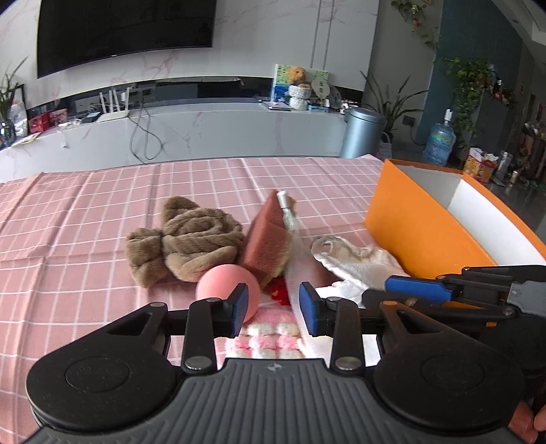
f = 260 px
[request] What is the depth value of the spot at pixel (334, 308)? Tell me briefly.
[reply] About 9.7cm from the camera.
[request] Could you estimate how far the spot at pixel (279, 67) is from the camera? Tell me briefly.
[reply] 143.8cm from the camera.
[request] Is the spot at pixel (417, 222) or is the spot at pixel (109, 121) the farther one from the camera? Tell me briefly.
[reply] The spot at pixel (109, 121) is the more distant one.
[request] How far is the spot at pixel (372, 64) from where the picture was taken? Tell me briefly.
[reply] 156.9cm, roughly.
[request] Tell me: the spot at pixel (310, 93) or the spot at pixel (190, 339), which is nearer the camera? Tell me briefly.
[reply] The spot at pixel (190, 339), it seems.
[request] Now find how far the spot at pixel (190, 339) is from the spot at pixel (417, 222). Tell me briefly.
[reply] Just about 28.9cm.
